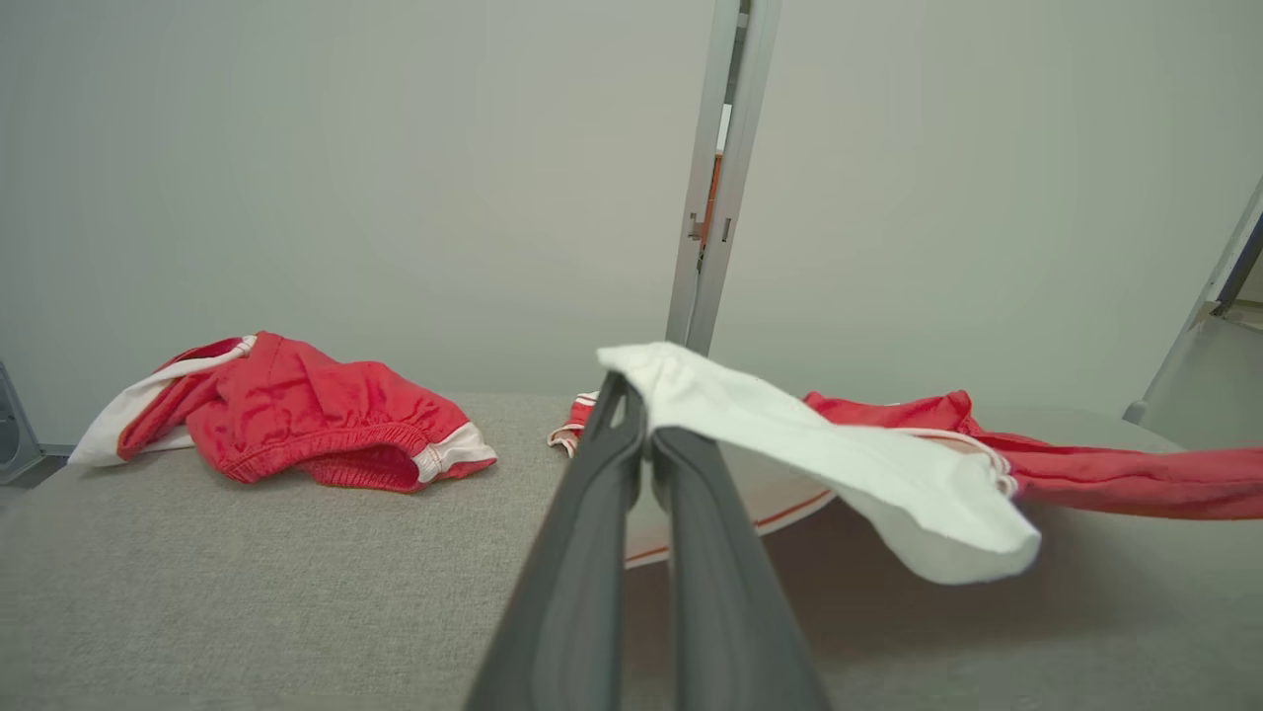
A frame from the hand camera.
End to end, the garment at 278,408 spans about twenty-five centimetres.
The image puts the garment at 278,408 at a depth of thirty-one centimetres.
